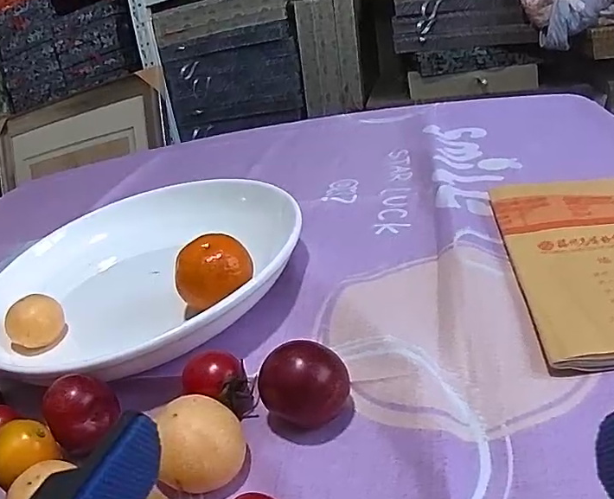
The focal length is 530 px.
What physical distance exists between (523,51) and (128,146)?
1103mm

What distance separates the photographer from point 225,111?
58.04 inches

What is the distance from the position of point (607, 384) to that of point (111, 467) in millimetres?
211

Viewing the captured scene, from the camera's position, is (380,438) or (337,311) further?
(337,311)

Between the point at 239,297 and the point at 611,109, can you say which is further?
the point at 611,109

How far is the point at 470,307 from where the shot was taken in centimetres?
28.3

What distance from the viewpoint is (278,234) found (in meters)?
0.367

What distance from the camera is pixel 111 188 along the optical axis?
659 mm

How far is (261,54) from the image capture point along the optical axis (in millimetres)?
1383

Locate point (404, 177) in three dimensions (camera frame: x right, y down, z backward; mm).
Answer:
(88, -66, -477)

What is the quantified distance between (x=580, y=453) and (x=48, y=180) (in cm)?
85.1

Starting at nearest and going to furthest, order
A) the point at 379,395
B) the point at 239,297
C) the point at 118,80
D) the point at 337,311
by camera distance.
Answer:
the point at 379,395 < the point at 239,297 < the point at 337,311 < the point at 118,80

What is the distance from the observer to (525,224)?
0.342 m

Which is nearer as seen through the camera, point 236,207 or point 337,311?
point 337,311

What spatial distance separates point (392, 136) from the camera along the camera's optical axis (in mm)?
605

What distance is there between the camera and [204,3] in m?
1.348

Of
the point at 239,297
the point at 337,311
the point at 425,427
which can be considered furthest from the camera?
the point at 337,311

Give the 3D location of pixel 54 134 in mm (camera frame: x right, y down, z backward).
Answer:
(-772, -347, -1460)

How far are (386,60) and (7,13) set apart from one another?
127.7cm

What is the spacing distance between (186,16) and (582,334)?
4.656ft

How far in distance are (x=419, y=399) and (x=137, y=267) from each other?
260 millimetres

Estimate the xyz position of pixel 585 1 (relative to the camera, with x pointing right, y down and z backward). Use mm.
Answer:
(654, -614, -1057)

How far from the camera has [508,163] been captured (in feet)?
1.527
